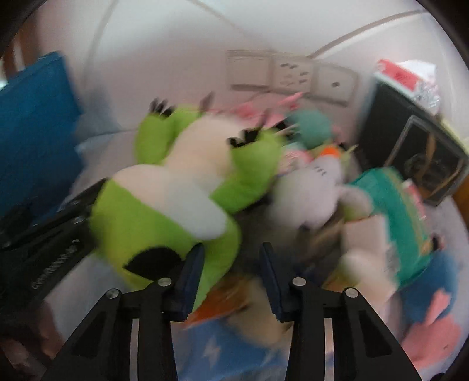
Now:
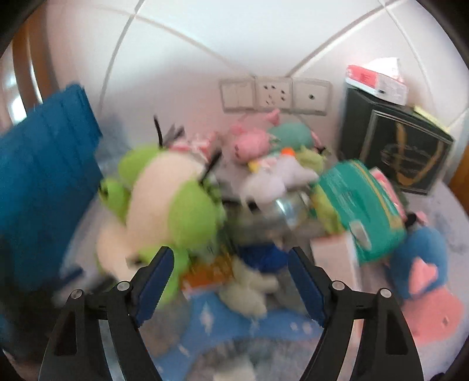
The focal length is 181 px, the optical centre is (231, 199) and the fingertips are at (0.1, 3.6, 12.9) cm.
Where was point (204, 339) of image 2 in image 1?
[208, 374]
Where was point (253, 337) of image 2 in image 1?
[263, 367]
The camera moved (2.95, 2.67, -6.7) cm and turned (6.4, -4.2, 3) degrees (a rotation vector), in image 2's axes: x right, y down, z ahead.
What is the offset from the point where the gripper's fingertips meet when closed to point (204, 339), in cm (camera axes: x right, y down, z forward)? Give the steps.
In image 1: (208, 374)
Lens distortion: too large to triangulate
Estimated depth: about 17.2 cm
Right of the camera: about -3.4 cm
Down from the camera: about 17.4 cm
From the fingertips = (right, down, depth) - fingertips = (-3.4, 17.4, 17.2) - (0.1, 3.6, 12.9) = (-3.5, 13.8, 4.3) cm
Between the fingers? no
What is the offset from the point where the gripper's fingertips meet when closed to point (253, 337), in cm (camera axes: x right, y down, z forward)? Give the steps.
In image 1: (263, 367)
Lens distortion: too large to triangulate
Estimated depth: about 17.4 cm
Right of the camera: about 2.7 cm
Down from the camera: about 17.1 cm
From the fingertips = (right, down, depth) - fingertips = (2.7, 17.1, 17.4) - (0.1, 3.6, 12.9) = (2.6, 13.5, 4.5) cm
Between the fingers? no
